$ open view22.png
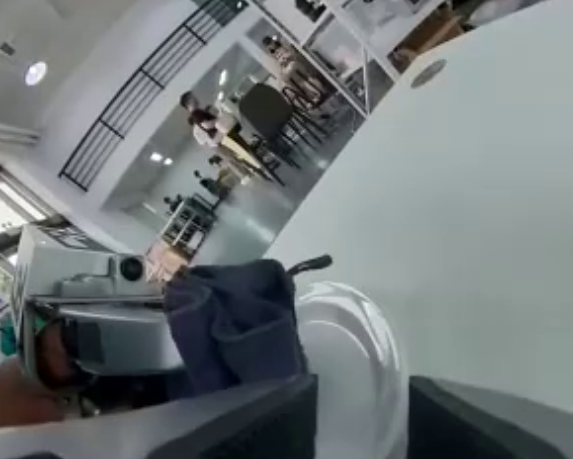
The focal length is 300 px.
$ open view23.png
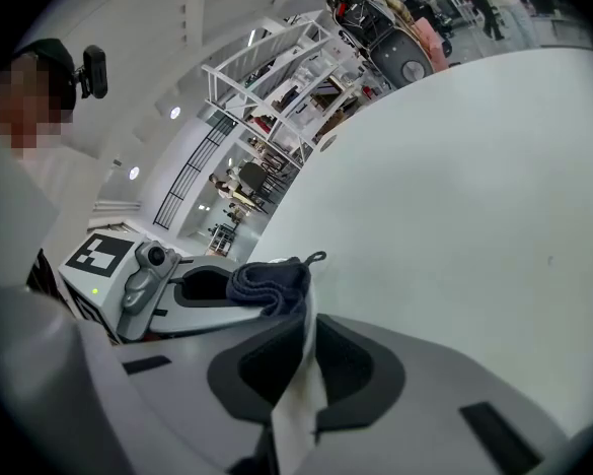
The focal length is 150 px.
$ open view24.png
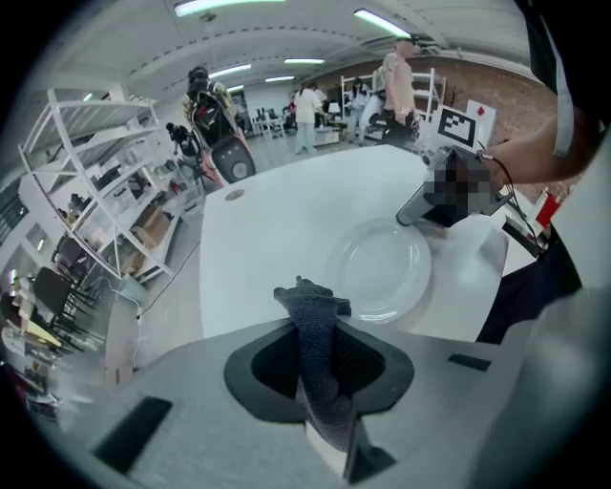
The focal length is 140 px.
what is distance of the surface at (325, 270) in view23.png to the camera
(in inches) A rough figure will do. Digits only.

6

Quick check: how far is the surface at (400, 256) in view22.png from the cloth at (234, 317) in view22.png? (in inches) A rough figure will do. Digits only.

5

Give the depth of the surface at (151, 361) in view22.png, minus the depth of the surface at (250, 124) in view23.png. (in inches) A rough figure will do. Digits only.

-66

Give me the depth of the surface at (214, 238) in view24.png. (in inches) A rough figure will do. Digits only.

10

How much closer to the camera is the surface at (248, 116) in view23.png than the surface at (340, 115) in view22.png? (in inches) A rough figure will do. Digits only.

60

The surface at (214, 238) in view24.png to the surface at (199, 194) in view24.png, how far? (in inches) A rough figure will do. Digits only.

110

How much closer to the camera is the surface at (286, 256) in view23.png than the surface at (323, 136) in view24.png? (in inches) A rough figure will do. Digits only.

124

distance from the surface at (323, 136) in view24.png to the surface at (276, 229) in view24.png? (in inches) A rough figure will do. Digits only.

170

